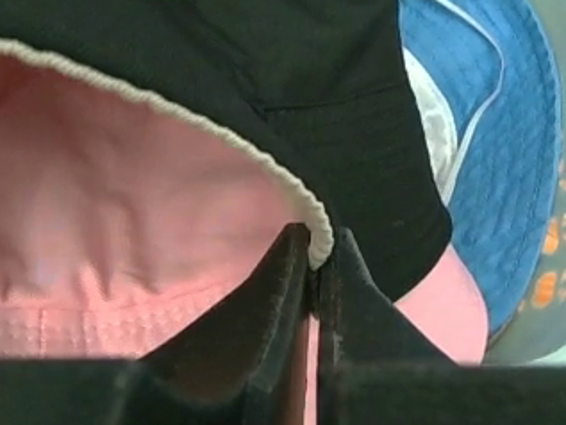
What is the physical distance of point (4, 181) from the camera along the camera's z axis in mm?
194

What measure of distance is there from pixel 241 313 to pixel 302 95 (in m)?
0.098

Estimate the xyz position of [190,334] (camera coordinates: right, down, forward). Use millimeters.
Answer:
(-12, 15, 91)

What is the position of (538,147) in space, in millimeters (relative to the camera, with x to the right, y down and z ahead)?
(104, -26, 273)

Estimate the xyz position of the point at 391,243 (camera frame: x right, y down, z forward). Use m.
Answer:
(0.031, 0.009, 0.193)

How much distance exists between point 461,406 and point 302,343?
61 millimetres

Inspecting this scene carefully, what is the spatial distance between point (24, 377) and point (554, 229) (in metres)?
0.255

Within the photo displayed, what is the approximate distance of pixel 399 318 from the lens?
9.5 centimetres

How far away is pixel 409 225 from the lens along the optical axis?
0.197 m

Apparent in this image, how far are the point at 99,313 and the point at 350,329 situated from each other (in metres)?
0.123

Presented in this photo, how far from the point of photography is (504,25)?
0.283 metres

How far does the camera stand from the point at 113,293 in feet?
0.646

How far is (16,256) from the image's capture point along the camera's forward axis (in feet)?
0.647

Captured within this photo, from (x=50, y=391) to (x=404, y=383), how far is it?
0.017 m

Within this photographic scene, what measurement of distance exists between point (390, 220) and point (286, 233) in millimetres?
64

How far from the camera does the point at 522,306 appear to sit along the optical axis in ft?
0.853

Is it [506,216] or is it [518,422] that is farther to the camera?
[506,216]

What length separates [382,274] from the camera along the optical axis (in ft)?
0.631

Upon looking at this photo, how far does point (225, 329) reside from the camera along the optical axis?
9.2 cm
